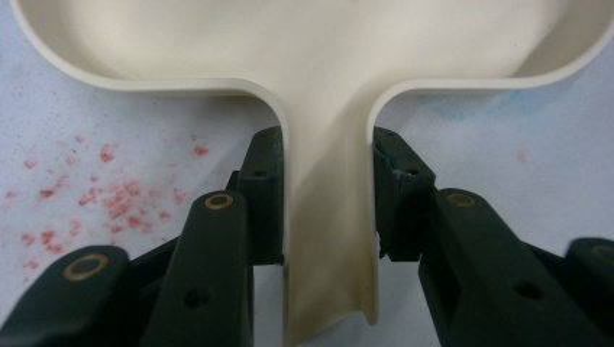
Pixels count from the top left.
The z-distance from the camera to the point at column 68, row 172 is 10.8 cm.
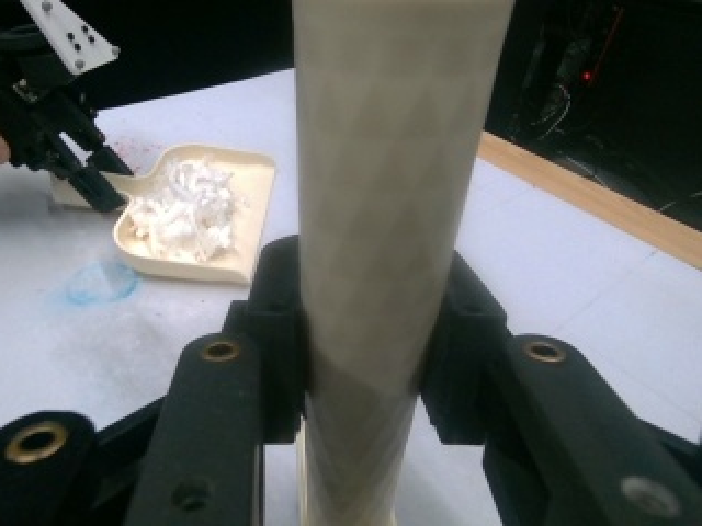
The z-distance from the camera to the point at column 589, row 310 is 35.2 cm.
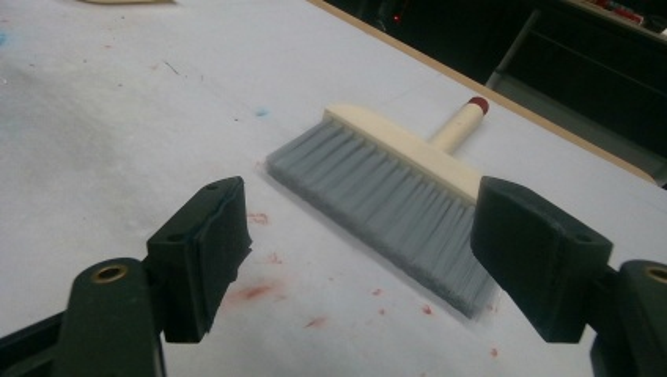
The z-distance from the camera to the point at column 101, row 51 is 26.4 cm.
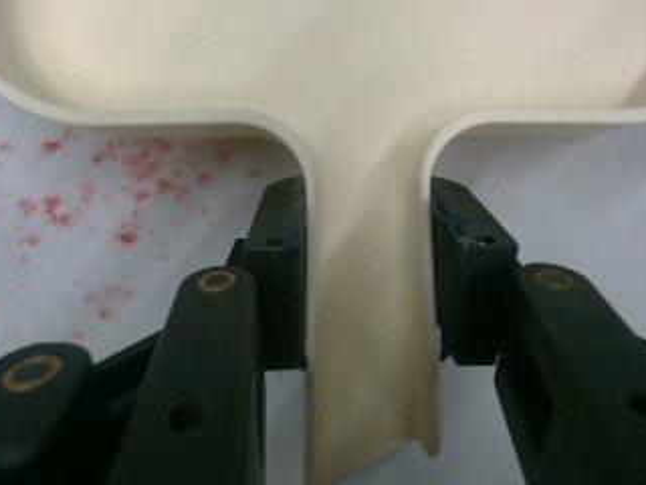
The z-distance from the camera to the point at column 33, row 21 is 10.1 cm.
